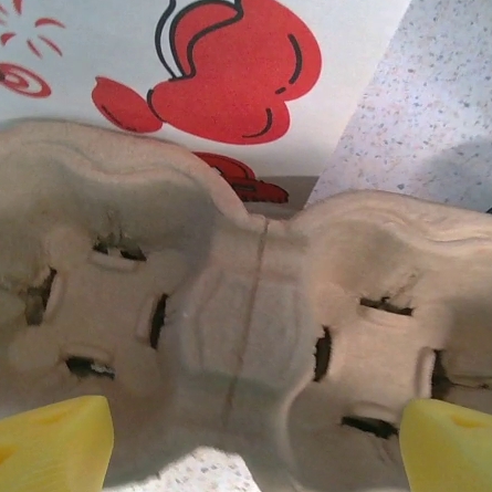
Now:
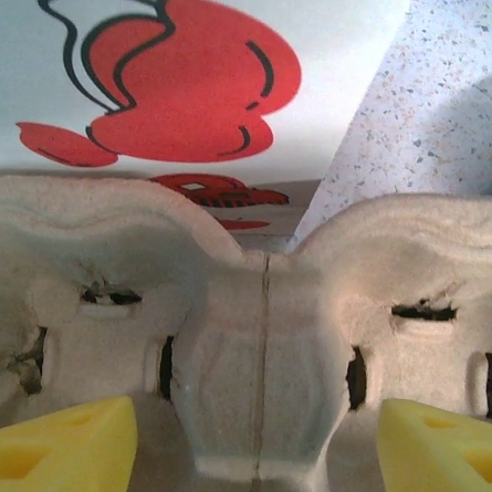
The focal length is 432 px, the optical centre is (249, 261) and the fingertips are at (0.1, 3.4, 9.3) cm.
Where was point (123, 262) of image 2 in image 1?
[143, 215]
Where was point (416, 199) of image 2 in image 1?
[390, 196]
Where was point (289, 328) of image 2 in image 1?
[277, 279]
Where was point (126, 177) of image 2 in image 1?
[163, 142]
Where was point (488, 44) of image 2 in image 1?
[468, 118]
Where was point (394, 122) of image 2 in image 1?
[383, 166]
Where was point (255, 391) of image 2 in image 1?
[242, 322]
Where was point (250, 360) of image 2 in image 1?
[242, 298]
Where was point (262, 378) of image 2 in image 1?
[249, 313]
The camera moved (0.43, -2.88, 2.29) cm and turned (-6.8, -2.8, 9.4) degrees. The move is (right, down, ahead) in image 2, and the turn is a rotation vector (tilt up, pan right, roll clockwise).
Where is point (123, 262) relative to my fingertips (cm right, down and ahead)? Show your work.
Match in image 1: (143, 215)
Lens distortion: small
Without the rotation = (143, 215) rotated by (6.8, 2.8, -9.4) degrees = (153, 180)
Parallax in y = 180 - 262 = -82 px
Pixels from centre = 180 - 261 = -81 px
Depth = (focal length · move down - pixels from centre · move ahead) / parallax = (432 · (-2.88) - (-81) · 2.29) / (-82) = (-1244.16 - (-185.49)) / (-82) = -1058.67 / (-82) = 12.9 cm
Right of the camera = (x - centre x) · depth / focal length = (123 - 249) · 12.9 / 432 = -3.8 cm
Down from the camera = (y - centre y) · depth / focal length = (262 - 261) · 12.9 / 432 = 0.0 cm
Offset = (right, down, depth) - fingertips = (-3.8, 0.0, 12.9) - (0.1, 3.4, 9.3) = (-3.9, -3.4, 3.6) cm
Between the fingers? no
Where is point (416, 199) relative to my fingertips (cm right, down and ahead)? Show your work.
Match in image 1: (390, 196)
Lens distortion: small
Without the rotation = (390, 196) rotated by (6.8, 2.8, -9.4) degrees = (401, 116)
Parallax in y = 116 - 199 = -83 px
Pixels from centre = 116 - 261 = -145 px
Depth = (focal length · move down - pixels from centre · move ahead) / parallax = (432 · (-2.88) - (-145) · 2.29) / (-83) = (-1244.16 - (-332.05)) / (-83) = -912.11 / (-83) = 11.0 cm
Right of the camera = (x - centre x) · depth / focal length = (416 - 249) · 11.0 / 432 = 4.3 cm
Down from the camera = (y - centre y) · depth / focal length = (199 - 261) · 11.0 / 432 = -1.6 cm
Offset = (right, down, depth) - fingertips = (4.3, -1.6, 11.0) - (0.1, 3.4, 9.3) = (4.2, -5.0, 1.7) cm
Between the fingers? no
